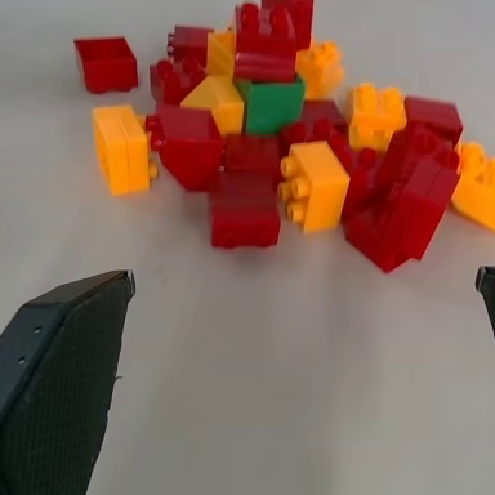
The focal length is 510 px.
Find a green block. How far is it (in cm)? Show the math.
Pixel: (271, 105)
Endpoints: (245, 108), (301, 103)
Apparent size = sqrt((301 - 245)^2 + (108 - 103)^2) = 56 px
Physical size ≈ 3.1 cm
Distance from the camera = focal length * physical size / apparent size = 510 * 3.1 / 56 = 28.2 cm
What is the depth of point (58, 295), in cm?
8.1
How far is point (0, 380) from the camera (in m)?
0.061
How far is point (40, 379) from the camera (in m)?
0.064
